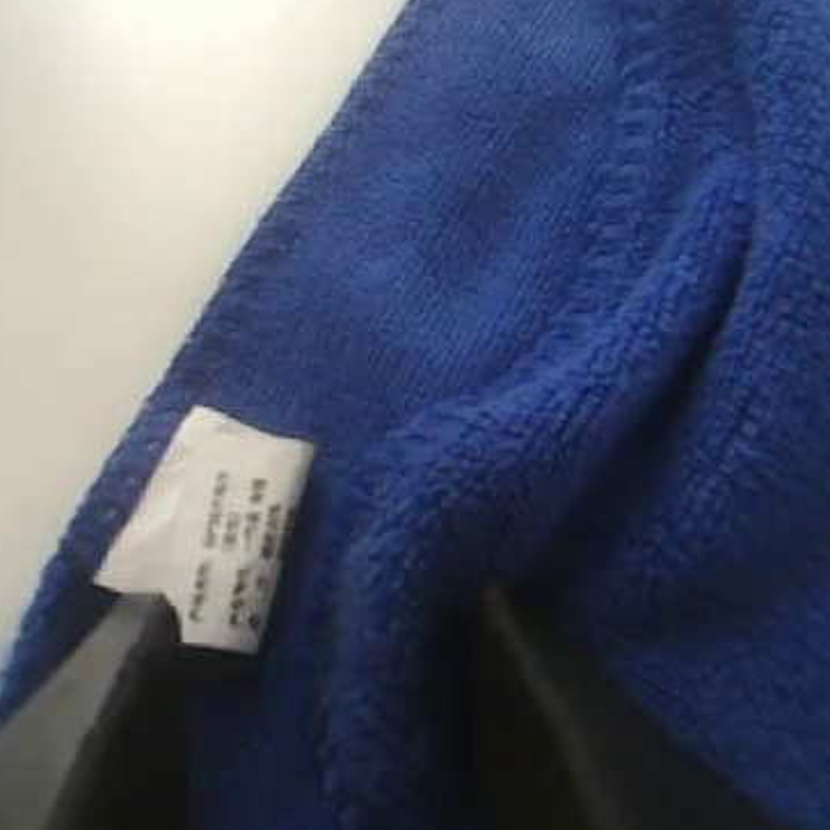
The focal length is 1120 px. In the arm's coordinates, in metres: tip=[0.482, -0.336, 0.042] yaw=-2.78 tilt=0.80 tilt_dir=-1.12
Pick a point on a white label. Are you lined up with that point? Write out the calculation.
White label: at (204, 538)
Where the gripper would land, going straight down: (331, 691)
Gap right in the image ≈ -0.014 m
Gap up in the image ≈ 0.016 m
Image right, in the arm's axes = (cos(yaw), sin(yaw)) = (cos(-2.78), sin(-2.78)) = (-0.935, -0.354)
Image up, in the arm's axes = (-sin(yaw), cos(yaw)) = (0.354, -0.935)
Move = gap right * image right + gap up * image up = -0.014 * (-0.935, -0.354) + 0.016 * (0.354, -0.935) = (0.019, -0.010) m
Goal = tip + move = (0.482, -0.336) + (0.019, -0.010) = (0.501, -0.346) m
Distance to move = sqrt(0.019^2 + (-0.010)^2) = 0.021 m
Lined up (within 0.02 m)? 0.021 >= 0.02, so no
